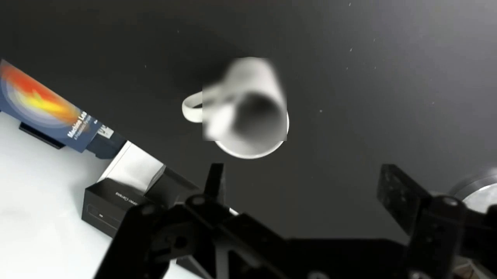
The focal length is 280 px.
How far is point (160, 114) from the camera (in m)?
0.440
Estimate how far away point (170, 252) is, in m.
0.113
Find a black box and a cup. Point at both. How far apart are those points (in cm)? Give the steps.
Black box: pixel (113, 201), depth: about 70.8 cm
Cup: pixel (248, 153), depth: about 33.0 cm
Gap in the image plane: about 36.4 cm
Depth gap = 70.8 - 33.0 = 37.8 cm
Total distance = sqrt(gap in the image plane^2 + depth gap^2) = sqrt(36.4^2 + 37.8^2) = 52.5 cm
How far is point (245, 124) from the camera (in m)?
0.372
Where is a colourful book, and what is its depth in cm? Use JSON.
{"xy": [46, 104], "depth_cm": 68.4}
